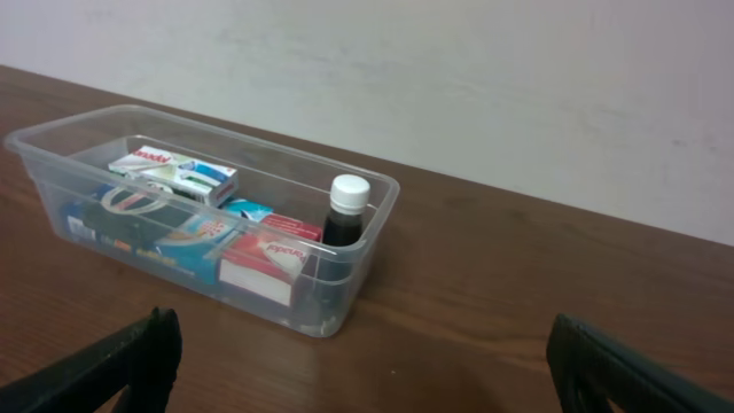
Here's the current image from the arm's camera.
(1) hey which is nearer the gripper tips, the white cap at (350,185) or the container at (60,172)? Answer in a sentence.
Solution: That's the white cap.
